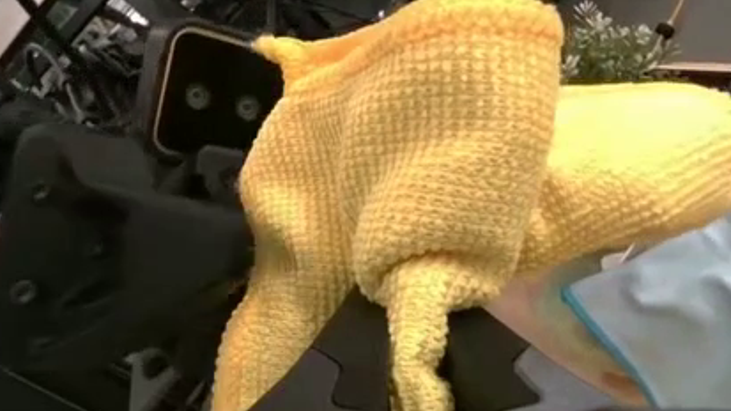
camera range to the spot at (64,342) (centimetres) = 13.6
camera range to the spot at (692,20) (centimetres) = 220.8
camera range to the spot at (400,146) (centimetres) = 10.1
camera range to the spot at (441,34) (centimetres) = 9.5
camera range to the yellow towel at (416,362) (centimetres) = 7.8
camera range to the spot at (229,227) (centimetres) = 12.8
